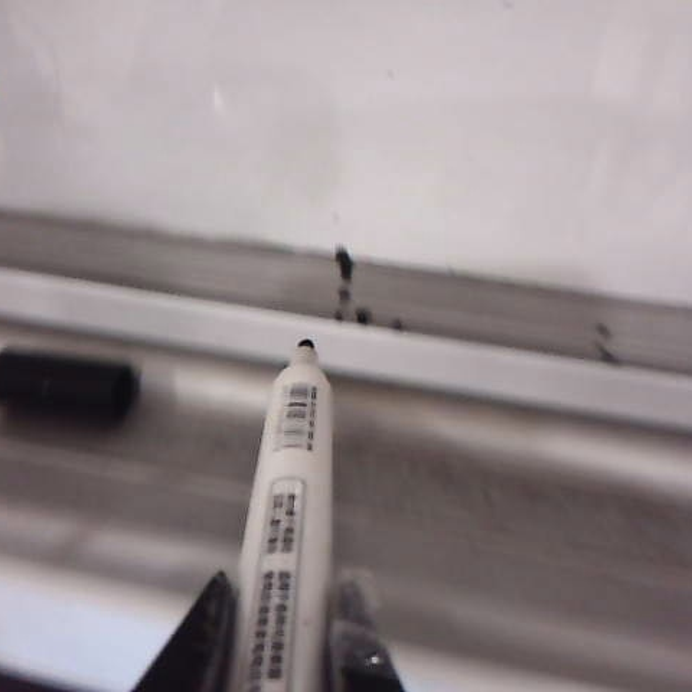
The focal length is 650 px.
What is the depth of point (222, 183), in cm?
15.6
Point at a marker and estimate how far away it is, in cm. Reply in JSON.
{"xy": [283, 575], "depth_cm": 10.1}
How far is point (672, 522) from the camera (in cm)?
14.7
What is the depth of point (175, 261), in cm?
16.9
